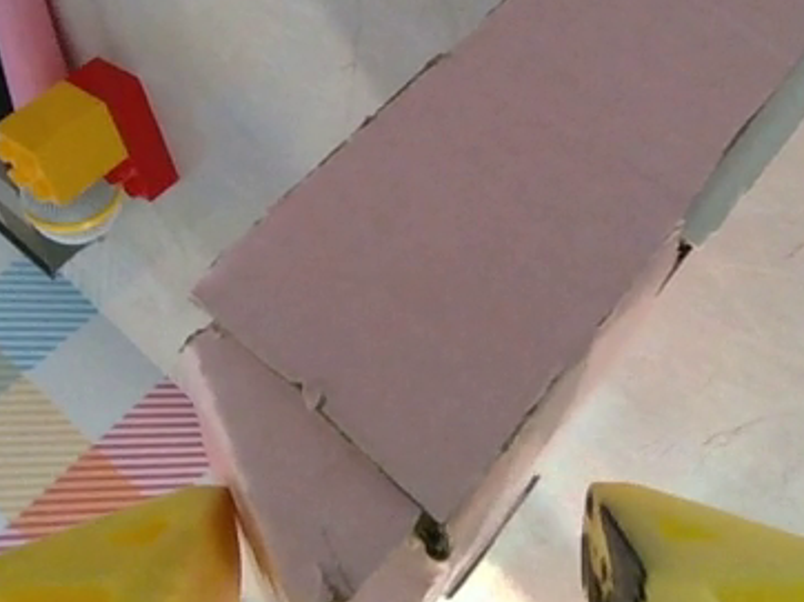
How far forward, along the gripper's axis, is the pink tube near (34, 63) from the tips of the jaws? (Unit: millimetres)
313
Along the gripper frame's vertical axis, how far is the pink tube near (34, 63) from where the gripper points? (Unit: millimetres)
down by 47
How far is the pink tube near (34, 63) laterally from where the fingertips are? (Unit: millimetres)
left by 167
